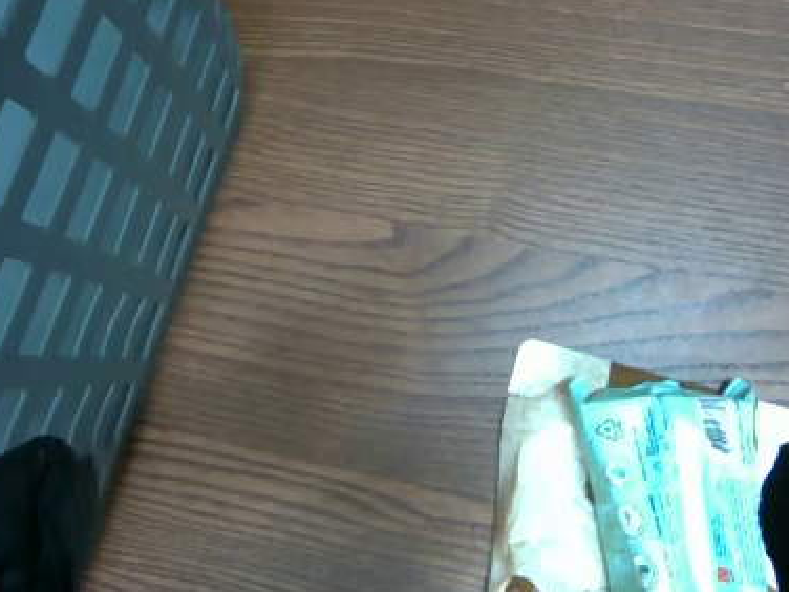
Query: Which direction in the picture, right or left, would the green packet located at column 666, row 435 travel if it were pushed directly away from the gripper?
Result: Right
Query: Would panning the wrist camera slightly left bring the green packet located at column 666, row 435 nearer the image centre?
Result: No
